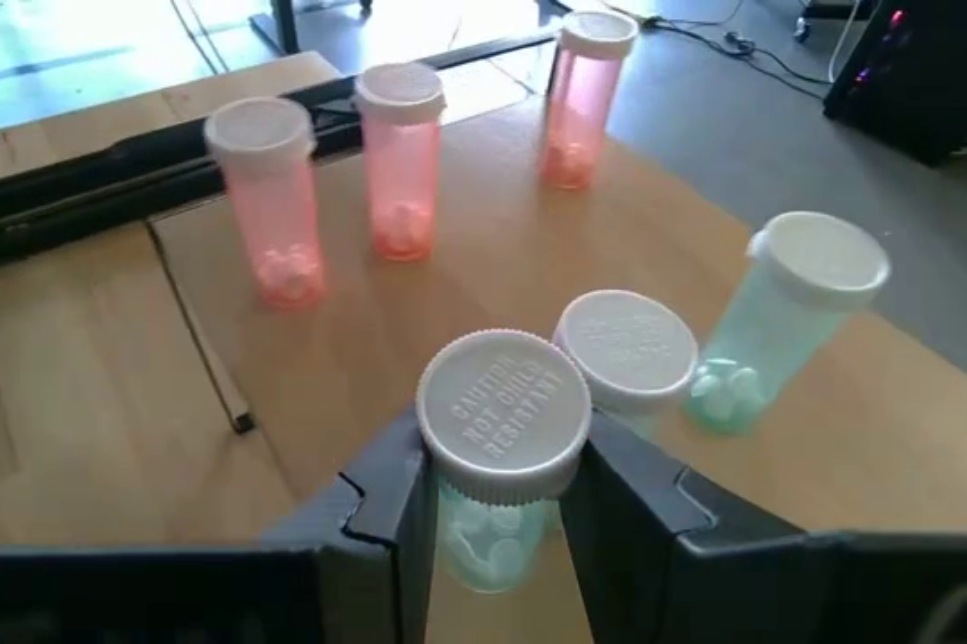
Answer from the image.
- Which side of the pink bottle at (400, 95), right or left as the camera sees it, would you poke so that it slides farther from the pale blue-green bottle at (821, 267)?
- Right.
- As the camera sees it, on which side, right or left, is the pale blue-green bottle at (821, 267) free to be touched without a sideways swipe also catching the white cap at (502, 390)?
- Right.
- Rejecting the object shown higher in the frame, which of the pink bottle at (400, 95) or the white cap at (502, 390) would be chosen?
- The white cap.
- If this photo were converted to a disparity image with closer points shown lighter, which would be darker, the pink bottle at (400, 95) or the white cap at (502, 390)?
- The pink bottle.
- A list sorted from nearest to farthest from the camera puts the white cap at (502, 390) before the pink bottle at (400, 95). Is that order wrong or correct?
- Correct.
